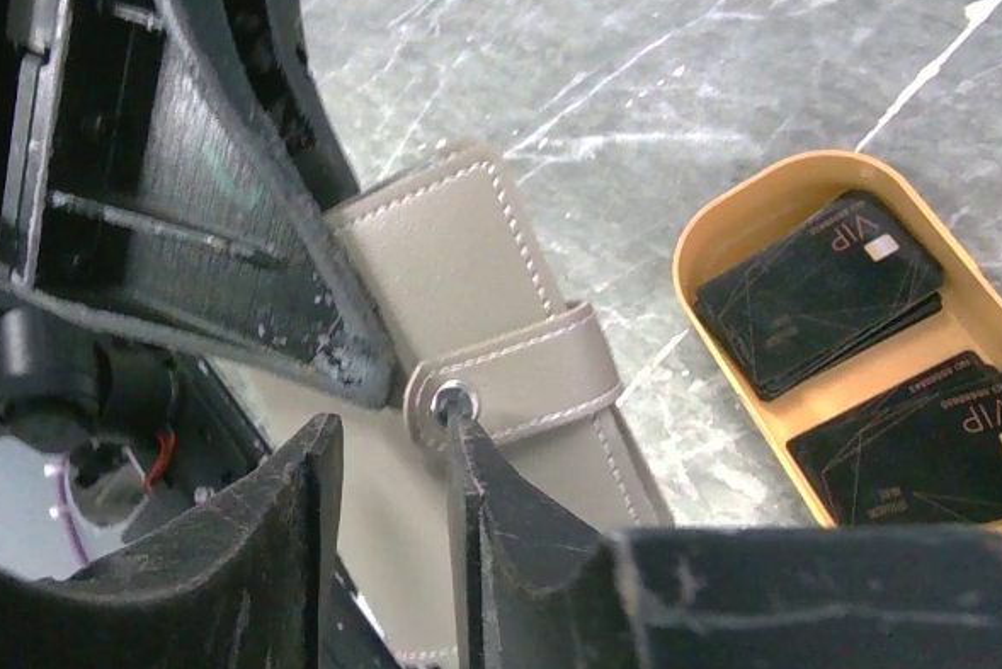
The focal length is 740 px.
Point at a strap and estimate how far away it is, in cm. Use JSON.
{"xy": [543, 377], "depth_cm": 15.1}
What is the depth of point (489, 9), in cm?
47.1
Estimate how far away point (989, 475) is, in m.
0.30
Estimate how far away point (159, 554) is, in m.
0.08
